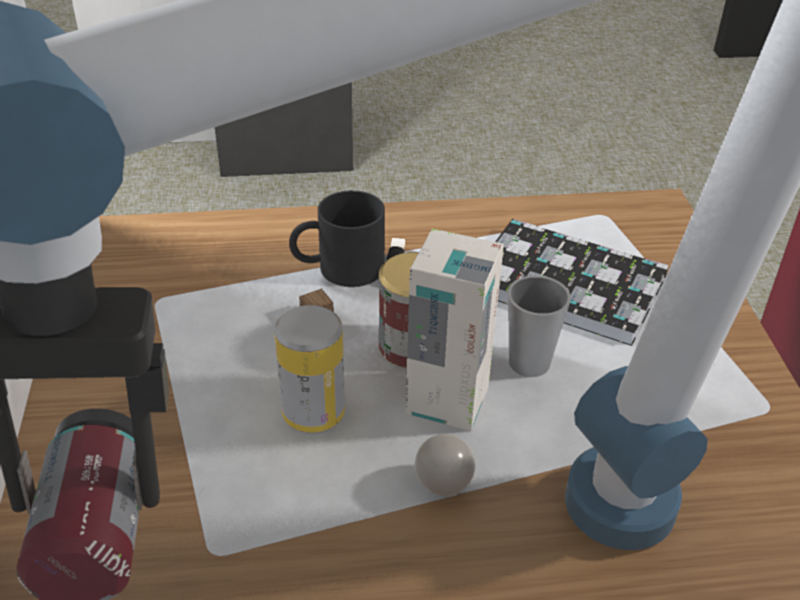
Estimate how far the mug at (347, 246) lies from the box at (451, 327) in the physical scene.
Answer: 0.258m.
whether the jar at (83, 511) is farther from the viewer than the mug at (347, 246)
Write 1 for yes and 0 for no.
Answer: 0
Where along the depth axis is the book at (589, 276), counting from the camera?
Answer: 1.153m.
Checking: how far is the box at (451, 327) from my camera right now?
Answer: 0.906m.
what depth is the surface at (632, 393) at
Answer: 0.805m.
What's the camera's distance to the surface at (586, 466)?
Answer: 0.908m.
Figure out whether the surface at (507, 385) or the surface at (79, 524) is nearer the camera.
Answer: The surface at (79, 524).
